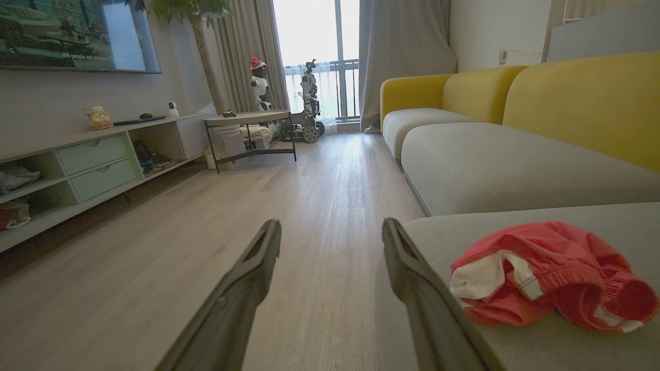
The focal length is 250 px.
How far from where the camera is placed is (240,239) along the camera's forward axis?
3.804ft

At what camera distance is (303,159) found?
238.4 centimetres

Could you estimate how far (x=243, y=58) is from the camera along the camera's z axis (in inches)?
127.52

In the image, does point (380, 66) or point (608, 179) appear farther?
point (380, 66)

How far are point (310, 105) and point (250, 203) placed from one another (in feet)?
6.358

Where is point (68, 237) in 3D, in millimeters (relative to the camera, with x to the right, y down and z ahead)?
(-1411, 289, 1339)

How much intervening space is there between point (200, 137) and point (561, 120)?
7.774 ft

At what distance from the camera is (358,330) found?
0.680 m

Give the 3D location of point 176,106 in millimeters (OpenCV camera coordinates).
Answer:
(-1440, -730, 2395)

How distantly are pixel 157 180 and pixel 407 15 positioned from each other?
3143 millimetres

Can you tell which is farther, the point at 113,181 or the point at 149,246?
the point at 113,181

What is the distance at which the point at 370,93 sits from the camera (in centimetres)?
310.4

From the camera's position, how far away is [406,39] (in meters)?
2.941

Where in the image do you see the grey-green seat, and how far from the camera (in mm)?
(474, 224), 466 mm

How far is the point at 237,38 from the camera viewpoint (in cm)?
317.9

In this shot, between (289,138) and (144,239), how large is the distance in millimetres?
2279

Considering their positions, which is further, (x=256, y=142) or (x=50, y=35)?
(x=256, y=142)

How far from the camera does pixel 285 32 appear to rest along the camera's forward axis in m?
3.343
